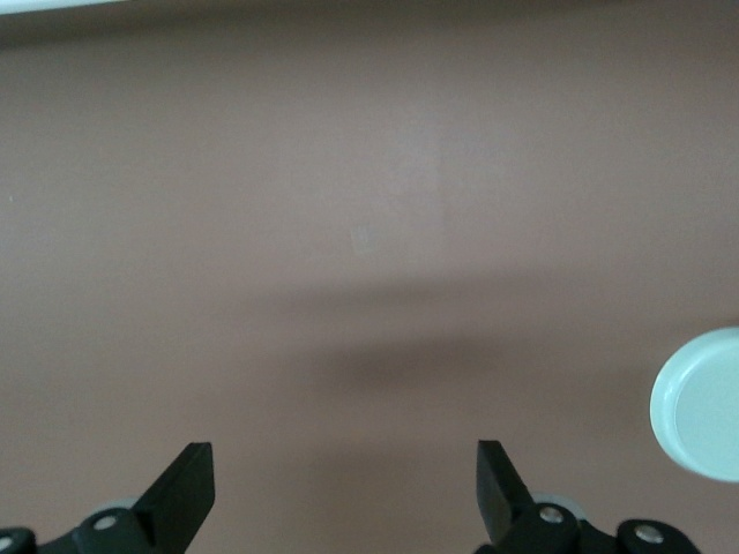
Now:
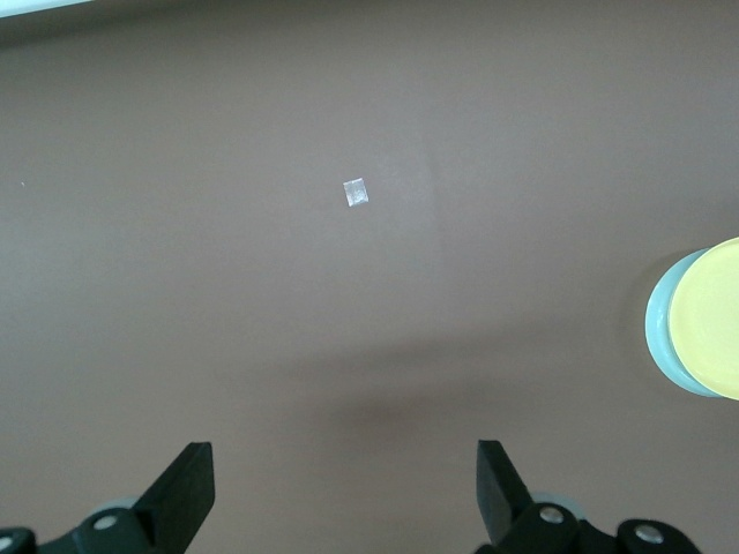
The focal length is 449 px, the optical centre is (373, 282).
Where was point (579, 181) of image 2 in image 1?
[598, 250]
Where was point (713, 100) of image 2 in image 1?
out of view
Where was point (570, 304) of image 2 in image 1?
[576, 374]
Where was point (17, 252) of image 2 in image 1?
[4, 272]
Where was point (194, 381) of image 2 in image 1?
[183, 418]
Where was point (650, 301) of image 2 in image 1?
[658, 379]
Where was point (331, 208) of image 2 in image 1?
[335, 255]
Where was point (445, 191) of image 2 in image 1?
[456, 247]
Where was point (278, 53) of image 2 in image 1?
[289, 84]
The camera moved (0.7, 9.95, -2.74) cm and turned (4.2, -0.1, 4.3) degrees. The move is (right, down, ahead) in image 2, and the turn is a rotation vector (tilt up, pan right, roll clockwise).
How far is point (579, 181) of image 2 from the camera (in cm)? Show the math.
In image 1: (598, 250)
Lens distortion: small
With the camera's turn undone = (598, 250) rotated by (-4.2, 0.1, -4.3) degrees = (596, 266)
Shift in y = 266 - 181 = 85 px
Pixels from centre = 266 - 282 = -16 px
Depth = (focal length * move down - pixels from centre * move ahead) / shift = (449 * 9.95 - (-16) * (-2.74)) / 85 = (4467.55 - 43.84) / 85 = 4423.71 / 85 = 52.0 cm
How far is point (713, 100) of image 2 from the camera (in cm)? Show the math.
In image 1: out of view, so can't triangulate
Depth: about 50.7 cm
